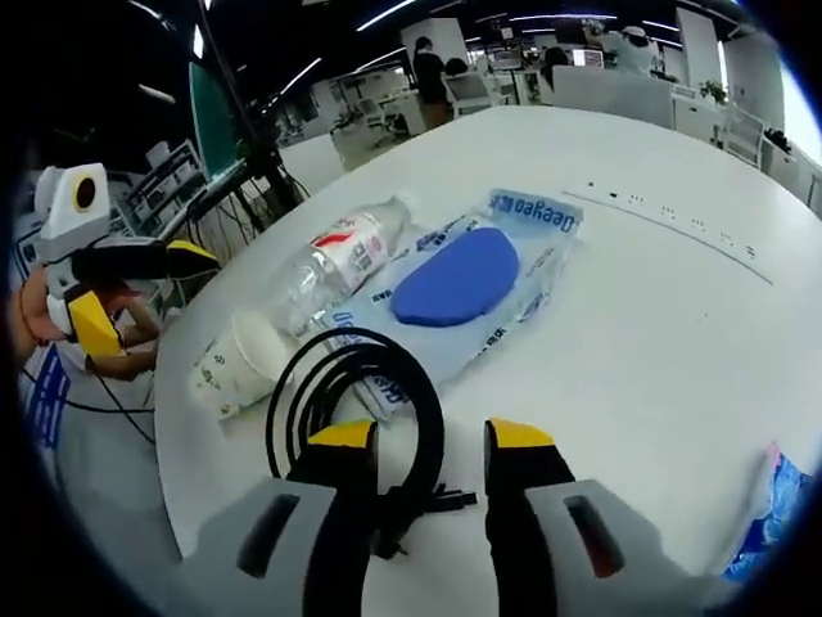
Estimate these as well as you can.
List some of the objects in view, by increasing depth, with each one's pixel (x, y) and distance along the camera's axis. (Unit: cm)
1. white paper cup: [243, 365], 14.6 cm
2. coiled black cable: [314, 404], 15.1 cm
3. blue oval object: [469, 277], 19.7 cm
4. clear plastic packaging bag: [542, 230], 20.2 cm
5. clear plastic bottle: [330, 268], 20.3 cm
6. white office chair: [468, 93], 200.3 cm
7. white office chair: [373, 112], 380.9 cm

